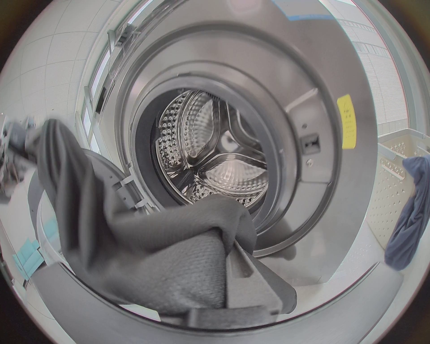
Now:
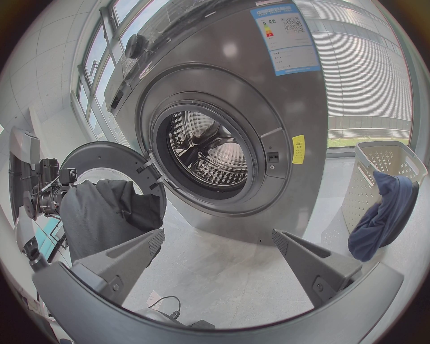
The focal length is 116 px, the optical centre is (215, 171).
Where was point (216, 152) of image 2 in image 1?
[216, 175]
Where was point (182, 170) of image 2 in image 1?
[170, 192]
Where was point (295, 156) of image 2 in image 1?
[346, 134]
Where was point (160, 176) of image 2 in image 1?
[141, 198]
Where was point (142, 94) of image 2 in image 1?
[125, 85]
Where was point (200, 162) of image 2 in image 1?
[196, 186]
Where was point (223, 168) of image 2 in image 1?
[224, 193]
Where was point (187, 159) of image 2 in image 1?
[179, 182]
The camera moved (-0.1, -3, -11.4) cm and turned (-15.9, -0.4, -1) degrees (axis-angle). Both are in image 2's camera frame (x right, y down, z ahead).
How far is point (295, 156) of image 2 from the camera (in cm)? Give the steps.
In image 1: (346, 134)
Lens distortion: too large to triangulate
Depth by eye ≈ 17.9 cm
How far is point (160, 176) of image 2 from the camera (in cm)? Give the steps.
In image 1: (141, 198)
Lens distortion: too large to triangulate
Depth by eye ≈ 42.1 cm
